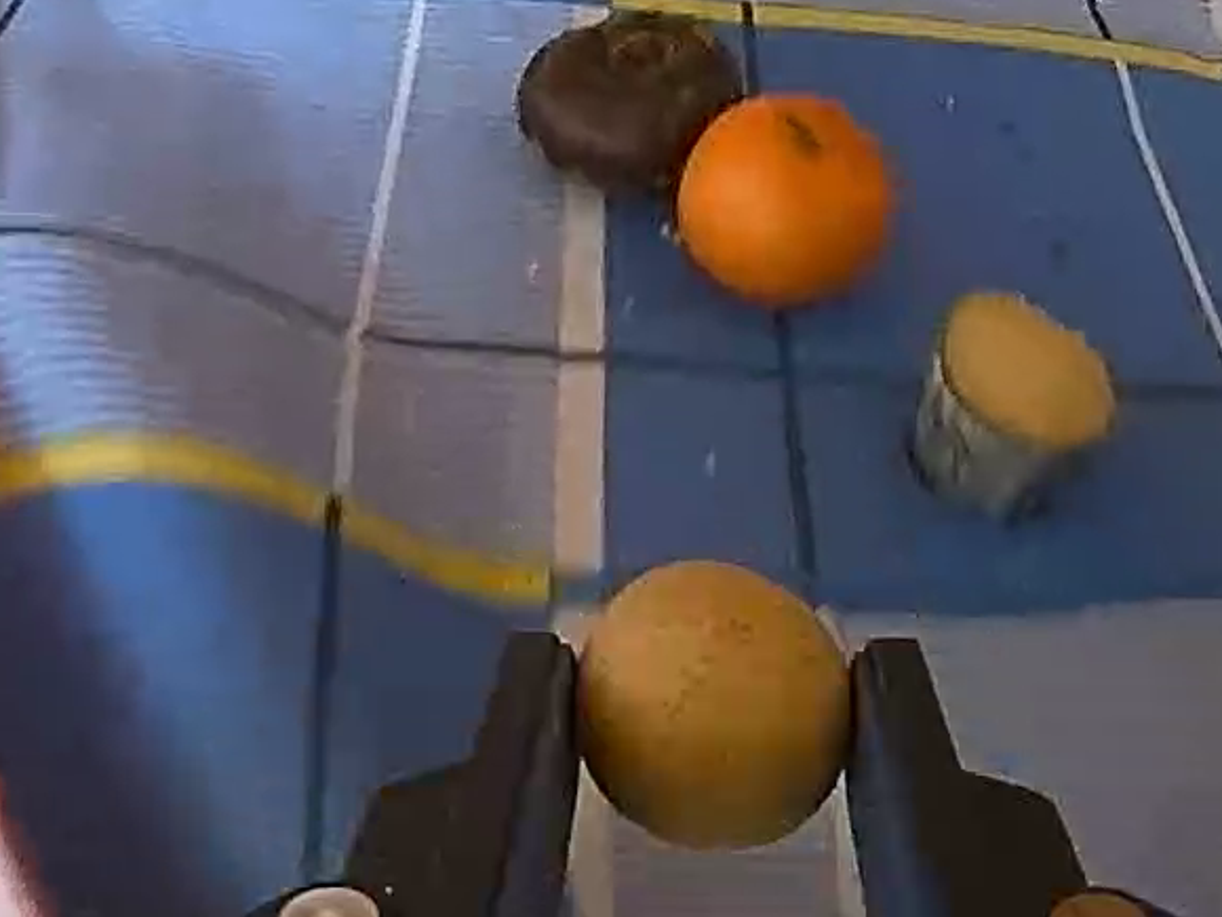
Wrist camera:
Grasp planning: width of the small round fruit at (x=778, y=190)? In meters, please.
0.038 meters
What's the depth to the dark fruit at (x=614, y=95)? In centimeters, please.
24.8 centimeters
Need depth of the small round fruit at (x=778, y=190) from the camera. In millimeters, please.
224 millimeters
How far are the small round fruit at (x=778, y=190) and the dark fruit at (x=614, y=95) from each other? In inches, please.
1.7 inches
